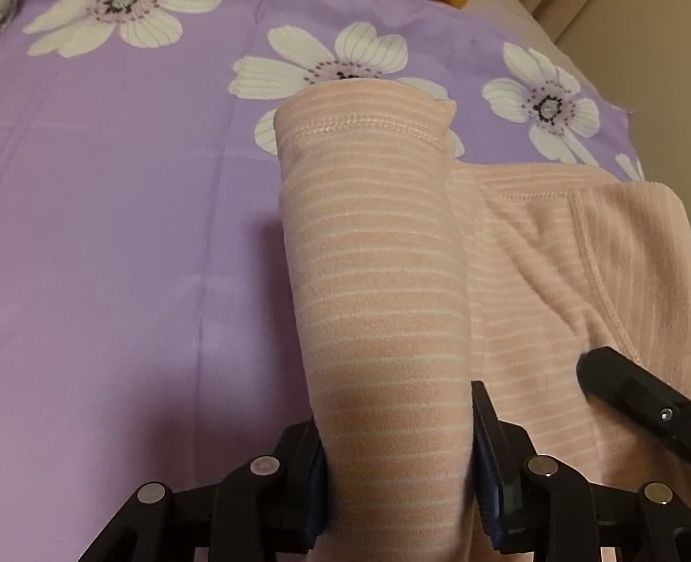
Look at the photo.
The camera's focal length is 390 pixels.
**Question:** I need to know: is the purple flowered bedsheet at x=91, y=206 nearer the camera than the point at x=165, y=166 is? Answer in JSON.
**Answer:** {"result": true}

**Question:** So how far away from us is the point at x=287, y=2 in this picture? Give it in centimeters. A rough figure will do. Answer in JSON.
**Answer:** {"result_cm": 34}

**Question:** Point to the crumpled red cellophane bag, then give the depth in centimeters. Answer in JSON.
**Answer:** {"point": null, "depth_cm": null}

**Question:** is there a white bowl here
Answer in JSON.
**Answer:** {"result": false}

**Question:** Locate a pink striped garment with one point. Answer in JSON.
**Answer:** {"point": [570, 270]}

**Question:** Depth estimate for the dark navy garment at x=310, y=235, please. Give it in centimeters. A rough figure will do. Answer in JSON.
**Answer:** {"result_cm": null}

